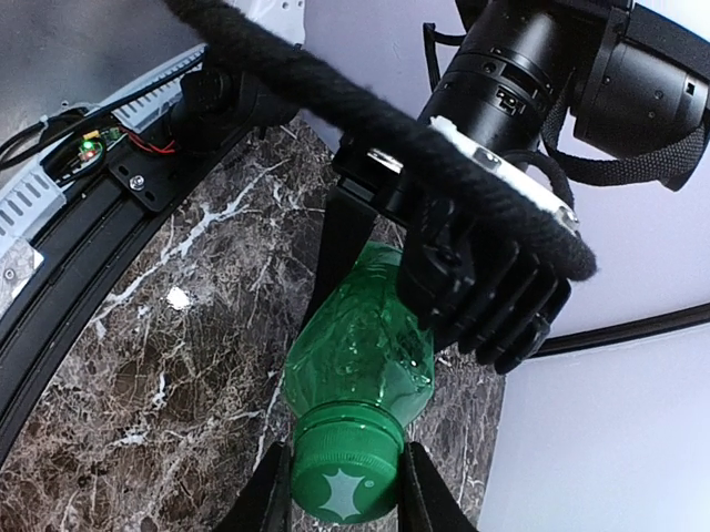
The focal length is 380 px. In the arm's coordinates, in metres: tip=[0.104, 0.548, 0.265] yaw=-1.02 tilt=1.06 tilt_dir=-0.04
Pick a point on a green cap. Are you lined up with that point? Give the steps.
Green cap: pixel (344, 479)
Going straight down, the gripper lands at: (346, 459)
Error right in the image ≈ -0.008 m
Error up in the image ≈ -0.003 m
Image right, in the arm's axes = (cos(yaw), sin(yaw)) = (cos(-1.02), sin(-1.02)) = (0.523, -0.852)
Image up, in the arm's axes = (-sin(yaw), cos(yaw)) = (0.852, 0.523)
Move = error right * image right + error up * image up = -0.008 * (0.523, -0.852) + (-0.003) * (0.852, 0.523) = (-0.007, 0.005) m
New position = tip + move = (0.104, 0.548) + (-0.007, 0.005) = (0.097, 0.553) m
Distance to move = sqrt((-0.007)^2 + 0.005^2) = 0.009 m
Lined up (within 0.02 m)? 0.009 < 0.02, so yes
